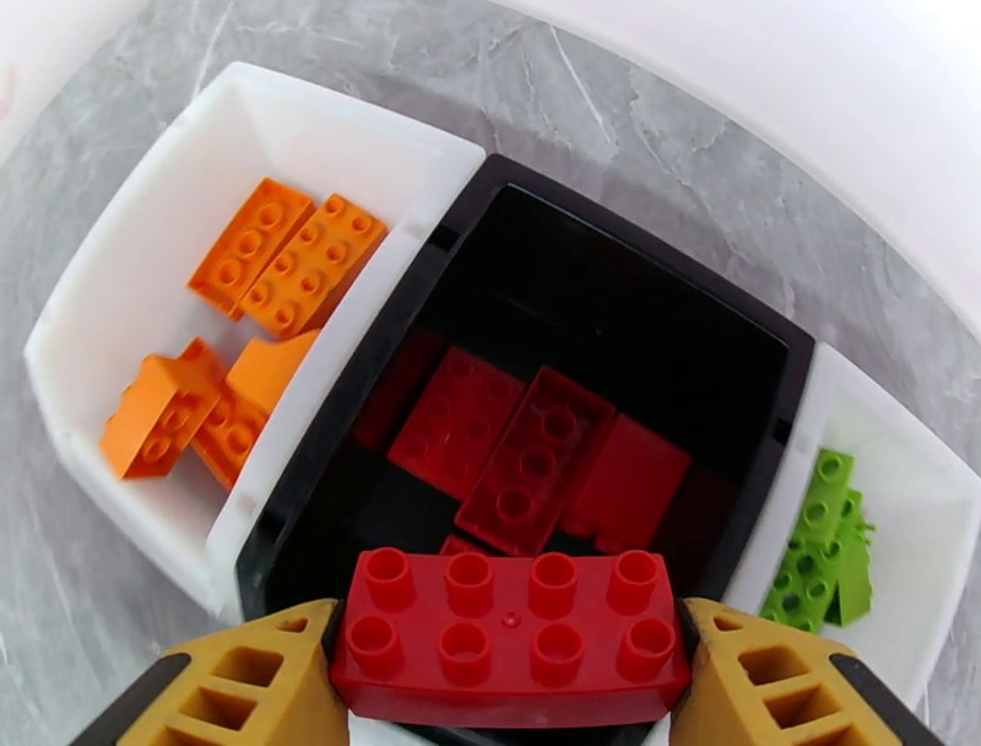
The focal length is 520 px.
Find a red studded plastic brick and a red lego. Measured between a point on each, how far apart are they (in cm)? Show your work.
Red studded plastic brick: at (513, 508), depth ≈ 17.6 cm
Red lego: at (618, 506), depth ≈ 16.9 cm
Gap across the image ≈ 3.6 cm
Depth gap = 17.6 - 16.9 = 0.7 cm
Total distance = √(gap across the image² + depth gap²) = √(3.6² + 0.7²) = 3.7 cm
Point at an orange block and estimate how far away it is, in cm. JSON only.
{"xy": [304, 284], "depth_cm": 19.2}
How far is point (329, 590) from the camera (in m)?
0.181
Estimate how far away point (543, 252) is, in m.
0.166
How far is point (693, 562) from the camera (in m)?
0.133
